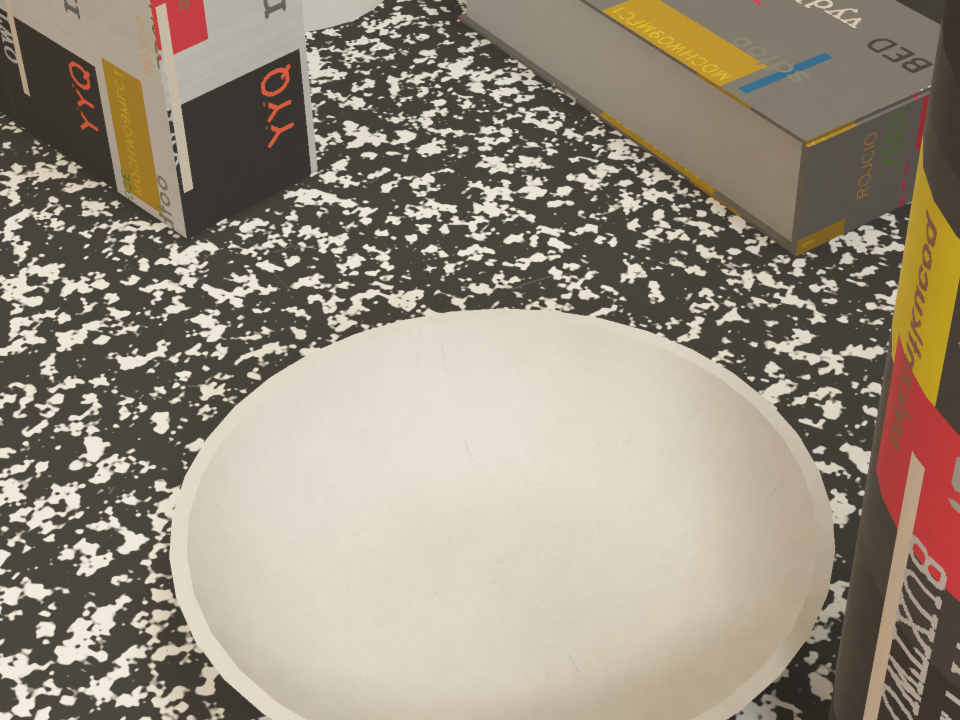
camera depth of the bowl located at <502, 528> (inches): 13
camera depth of the spot at pixel <932, 627> (inches): 9
estimated 3D distance, the bowl located at <502, 528> to the spot at pixel <826, 452> (inches): 3
